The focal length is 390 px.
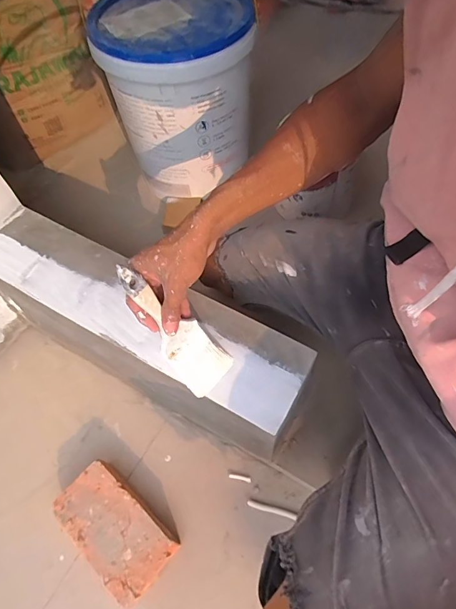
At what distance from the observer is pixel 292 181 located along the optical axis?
45.8 cm

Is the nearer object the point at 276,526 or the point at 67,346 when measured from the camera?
the point at 276,526

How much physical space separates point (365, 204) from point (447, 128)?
727mm

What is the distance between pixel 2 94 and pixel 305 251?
80.5 cm

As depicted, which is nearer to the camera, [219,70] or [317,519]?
[317,519]

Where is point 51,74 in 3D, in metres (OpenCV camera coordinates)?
(-0.420, -0.550, 0.929)

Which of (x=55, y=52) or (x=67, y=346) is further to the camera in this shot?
(x=55, y=52)

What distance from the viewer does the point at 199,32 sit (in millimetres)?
696

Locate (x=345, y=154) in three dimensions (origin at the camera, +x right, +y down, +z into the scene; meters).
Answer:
(0.138, -0.176, 0.451)

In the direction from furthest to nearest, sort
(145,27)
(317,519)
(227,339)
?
(145,27) > (227,339) > (317,519)

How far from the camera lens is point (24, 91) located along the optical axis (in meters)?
0.912

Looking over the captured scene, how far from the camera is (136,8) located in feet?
2.438

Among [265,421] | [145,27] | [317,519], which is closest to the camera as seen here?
[317,519]

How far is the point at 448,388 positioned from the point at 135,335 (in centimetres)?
39.8

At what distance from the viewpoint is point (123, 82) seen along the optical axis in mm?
709

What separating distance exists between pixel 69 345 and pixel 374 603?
665 mm

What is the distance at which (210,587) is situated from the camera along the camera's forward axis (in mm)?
615

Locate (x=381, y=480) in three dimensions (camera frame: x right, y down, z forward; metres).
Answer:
(0.148, 0.169, 0.383)

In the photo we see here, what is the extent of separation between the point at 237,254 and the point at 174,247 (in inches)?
9.52

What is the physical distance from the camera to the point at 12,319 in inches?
31.86

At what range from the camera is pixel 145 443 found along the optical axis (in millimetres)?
720

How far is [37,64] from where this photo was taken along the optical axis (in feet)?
2.964

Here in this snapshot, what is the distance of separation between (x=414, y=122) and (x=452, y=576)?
37.2 centimetres
